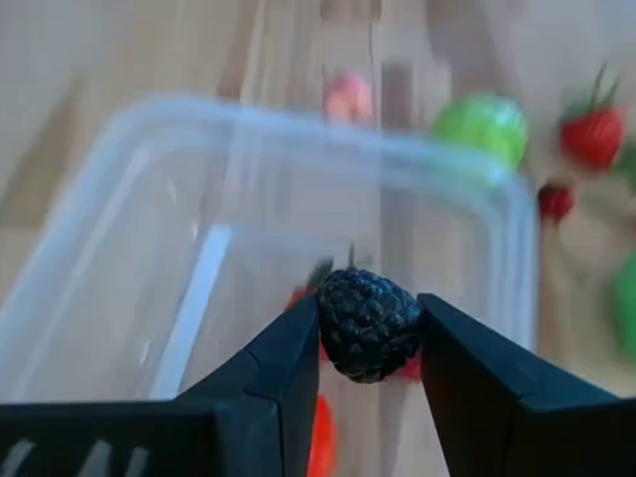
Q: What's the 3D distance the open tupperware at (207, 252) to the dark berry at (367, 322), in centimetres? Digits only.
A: 14.9
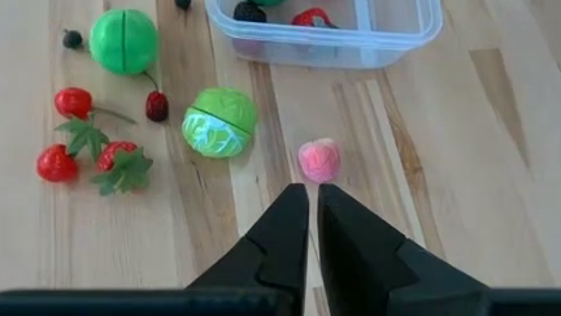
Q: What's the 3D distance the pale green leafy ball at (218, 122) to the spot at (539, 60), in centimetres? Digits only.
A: 30.7
